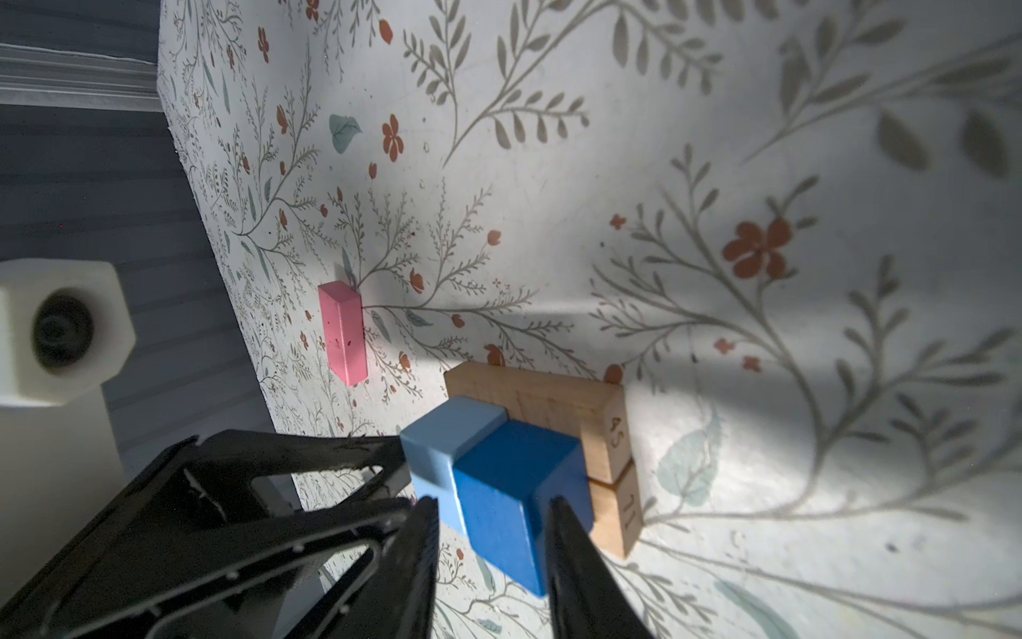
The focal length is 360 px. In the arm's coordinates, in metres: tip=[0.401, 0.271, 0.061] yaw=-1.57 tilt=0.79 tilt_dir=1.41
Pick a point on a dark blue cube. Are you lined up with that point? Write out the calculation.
Dark blue cube: pixel (514, 475)
Going straight down, the gripper lands at: (500, 505)
Offset right in the picture ≈ -0.001 m
Offset up in the picture ≈ 0.005 m
Picture right, in the arm's axes = (cos(yaw), sin(yaw)) = (cos(-1.57), sin(-1.57)) = (0.001, -1.000)
Picture up, in the arm's axes = (-sin(yaw), cos(yaw)) = (1.000, 0.001)
Move = offset right * picture right + offset up * picture up = -0.001 * (0.001, -1.000) + 0.005 * (1.000, 0.001) = (0.005, 0.001) m
Target = tip + move = (0.401, 0.271) + (0.005, 0.001) = (0.406, 0.272) m
Distance to move = sqrt(0.005^2 + 0.001^2) = 0.005 m
Lined up (within 0.02 m)? 0.005 < 0.02, so yes
